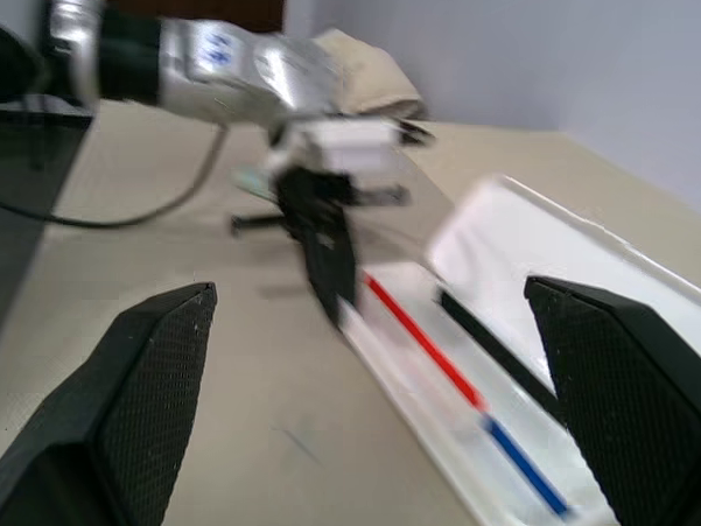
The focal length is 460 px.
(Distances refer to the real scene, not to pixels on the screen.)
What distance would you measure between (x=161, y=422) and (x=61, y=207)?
376 millimetres

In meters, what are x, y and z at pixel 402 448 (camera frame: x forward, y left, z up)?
(0.241, -0.027, -0.097)

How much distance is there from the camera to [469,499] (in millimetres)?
222

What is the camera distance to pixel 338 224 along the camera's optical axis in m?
0.302

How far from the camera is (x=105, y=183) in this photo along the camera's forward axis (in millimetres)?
415

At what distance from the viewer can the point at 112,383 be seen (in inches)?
2.40

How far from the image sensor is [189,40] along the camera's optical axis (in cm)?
28.0

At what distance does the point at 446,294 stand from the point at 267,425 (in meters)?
0.167

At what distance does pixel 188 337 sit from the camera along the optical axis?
8.5 centimetres

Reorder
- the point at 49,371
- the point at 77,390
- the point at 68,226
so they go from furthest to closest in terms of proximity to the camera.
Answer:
the point at 68,226
the point at 49,371
the point at 77,390

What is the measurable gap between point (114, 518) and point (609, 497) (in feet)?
0.243

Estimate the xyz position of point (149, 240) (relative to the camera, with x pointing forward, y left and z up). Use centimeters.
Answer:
(35.5, 15.7, 1.8)

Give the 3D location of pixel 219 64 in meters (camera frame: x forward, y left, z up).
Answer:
(0.280, 0.081, 0.123)

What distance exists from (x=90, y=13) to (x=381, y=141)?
18.7 centimetres

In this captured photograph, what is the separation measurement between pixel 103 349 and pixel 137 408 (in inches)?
0.44

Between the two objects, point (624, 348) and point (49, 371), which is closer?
point (624, 348)

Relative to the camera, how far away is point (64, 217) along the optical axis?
14.29 inches

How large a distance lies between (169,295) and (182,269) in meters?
0.261

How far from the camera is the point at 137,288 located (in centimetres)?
30.9

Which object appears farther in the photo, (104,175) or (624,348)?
(104,175)

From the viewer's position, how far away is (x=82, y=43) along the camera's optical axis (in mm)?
256

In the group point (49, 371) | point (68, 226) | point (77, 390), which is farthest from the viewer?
point (68, 226)

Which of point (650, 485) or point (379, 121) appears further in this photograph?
point (379, 121)
